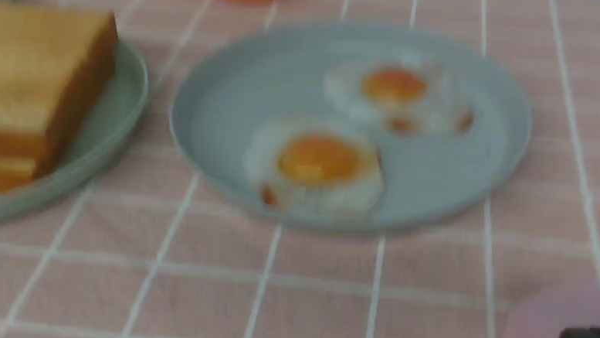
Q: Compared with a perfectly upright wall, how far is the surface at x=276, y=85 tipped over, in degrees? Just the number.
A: 90
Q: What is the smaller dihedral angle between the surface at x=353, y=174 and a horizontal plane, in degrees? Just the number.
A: 22
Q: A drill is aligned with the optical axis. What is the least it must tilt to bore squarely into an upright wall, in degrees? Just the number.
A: 39
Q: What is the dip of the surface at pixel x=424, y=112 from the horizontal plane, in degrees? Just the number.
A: 10
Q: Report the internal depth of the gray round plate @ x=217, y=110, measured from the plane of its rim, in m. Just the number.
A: 0.013
